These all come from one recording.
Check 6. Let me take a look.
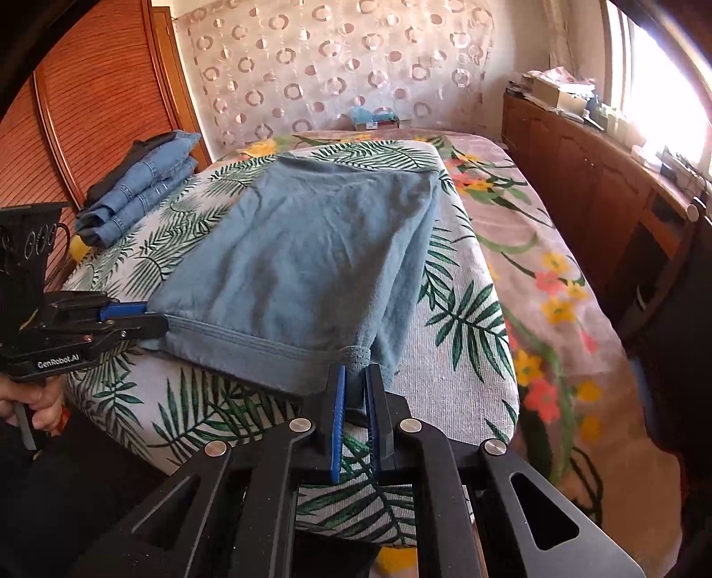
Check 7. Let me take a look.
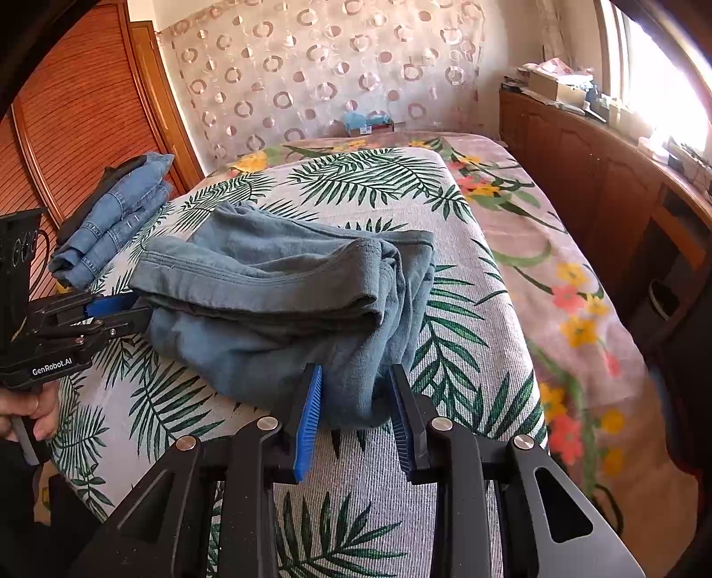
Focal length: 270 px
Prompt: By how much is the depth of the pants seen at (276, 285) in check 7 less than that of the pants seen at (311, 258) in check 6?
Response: 0.065 metres

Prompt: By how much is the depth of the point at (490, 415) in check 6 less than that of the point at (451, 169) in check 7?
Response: 0.711 metres

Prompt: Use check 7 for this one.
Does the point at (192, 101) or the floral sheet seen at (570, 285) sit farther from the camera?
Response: the point at (192, 101)

